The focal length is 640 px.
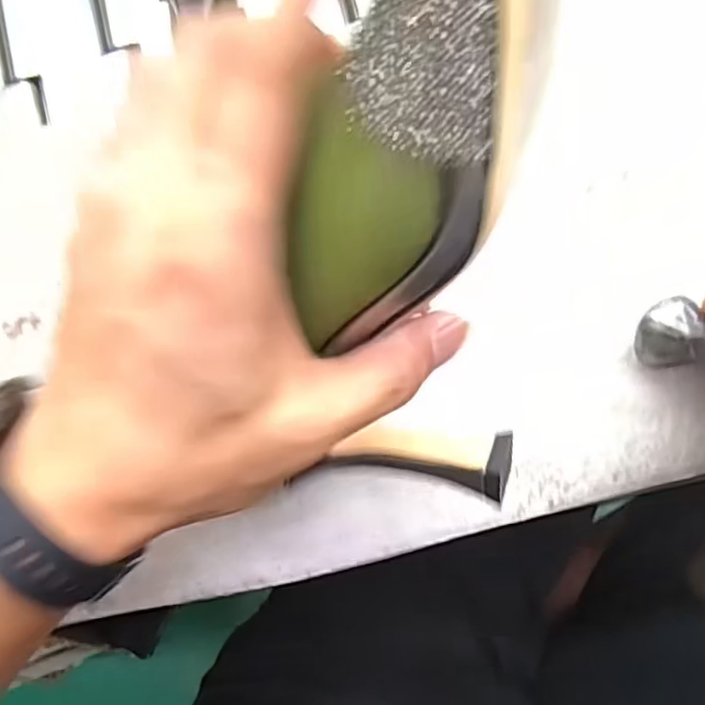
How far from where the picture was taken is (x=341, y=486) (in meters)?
0.295

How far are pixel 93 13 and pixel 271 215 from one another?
335 millimetres

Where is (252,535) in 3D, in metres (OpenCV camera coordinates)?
(-0.049, 0.090, 0.289)

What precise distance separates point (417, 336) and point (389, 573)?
253 mm

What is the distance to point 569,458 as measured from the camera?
29.7cm

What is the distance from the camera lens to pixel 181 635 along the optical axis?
3.403ft

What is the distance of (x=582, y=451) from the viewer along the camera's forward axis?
29.8 cm

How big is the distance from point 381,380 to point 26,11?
38.0cm

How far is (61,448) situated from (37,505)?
0.057 feet

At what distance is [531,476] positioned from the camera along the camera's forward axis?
295 mm

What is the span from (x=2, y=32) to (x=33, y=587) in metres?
0.384

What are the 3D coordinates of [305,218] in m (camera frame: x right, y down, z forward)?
(-0.014, -0.032, 0.179)

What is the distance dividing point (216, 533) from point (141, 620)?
0.488 metres

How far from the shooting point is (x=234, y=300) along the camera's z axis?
0.533 ft

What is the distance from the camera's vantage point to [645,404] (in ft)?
0.995

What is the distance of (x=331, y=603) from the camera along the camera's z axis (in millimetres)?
390

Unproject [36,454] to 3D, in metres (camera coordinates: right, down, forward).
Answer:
(-0.091, 0.030, 0.170)

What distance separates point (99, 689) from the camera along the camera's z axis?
0.964 metres
